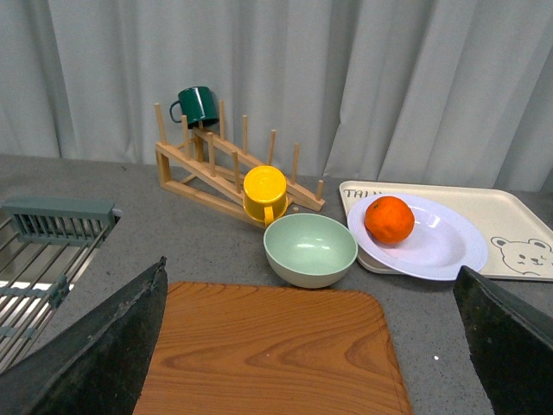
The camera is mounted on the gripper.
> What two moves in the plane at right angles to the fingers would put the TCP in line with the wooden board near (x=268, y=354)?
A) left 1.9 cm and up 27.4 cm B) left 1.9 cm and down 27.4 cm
B
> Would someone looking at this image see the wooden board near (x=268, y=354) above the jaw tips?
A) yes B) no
B
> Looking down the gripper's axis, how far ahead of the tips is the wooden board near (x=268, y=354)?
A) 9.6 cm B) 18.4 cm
B
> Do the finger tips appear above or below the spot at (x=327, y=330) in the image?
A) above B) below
A
